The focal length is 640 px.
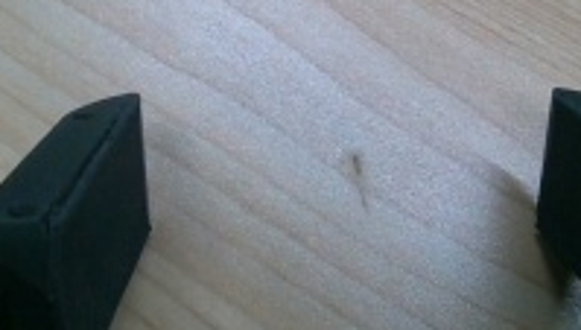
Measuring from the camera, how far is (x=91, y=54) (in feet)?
0.40

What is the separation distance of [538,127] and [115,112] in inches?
2.92

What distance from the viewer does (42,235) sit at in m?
0.06

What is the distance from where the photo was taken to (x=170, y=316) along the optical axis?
101 millimetres

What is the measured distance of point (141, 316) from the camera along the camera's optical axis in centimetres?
10.1

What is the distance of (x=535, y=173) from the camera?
110 millimetres

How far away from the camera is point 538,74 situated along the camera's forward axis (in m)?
0.12

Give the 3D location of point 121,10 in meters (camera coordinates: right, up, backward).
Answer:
(-0.034, 0.031, -0.125)

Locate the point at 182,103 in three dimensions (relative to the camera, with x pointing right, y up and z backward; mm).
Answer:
(-20, 11, -116)

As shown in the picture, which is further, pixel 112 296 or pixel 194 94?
pixel 194 94

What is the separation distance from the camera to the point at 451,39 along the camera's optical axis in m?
0.12

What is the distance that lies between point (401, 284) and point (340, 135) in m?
0.03

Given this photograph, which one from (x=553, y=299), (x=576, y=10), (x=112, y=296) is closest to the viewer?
(x=112, y=296)

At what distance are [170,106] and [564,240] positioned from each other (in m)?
0.07

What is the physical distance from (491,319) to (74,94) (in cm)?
8.2

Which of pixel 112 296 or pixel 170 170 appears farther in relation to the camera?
pixel 170 170

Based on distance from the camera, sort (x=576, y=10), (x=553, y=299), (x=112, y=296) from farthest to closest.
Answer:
(x=576, y=10)
(x=553, y=299)
(x=112, y=296)

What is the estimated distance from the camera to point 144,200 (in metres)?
0.10

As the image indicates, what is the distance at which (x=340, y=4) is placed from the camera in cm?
12.5

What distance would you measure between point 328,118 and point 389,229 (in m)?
0.02

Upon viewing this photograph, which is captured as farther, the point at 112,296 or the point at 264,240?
the point at 264,240

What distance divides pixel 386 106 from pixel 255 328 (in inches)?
1.77

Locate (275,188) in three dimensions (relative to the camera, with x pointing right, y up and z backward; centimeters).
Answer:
(-0.2, -0.4, -10.9)
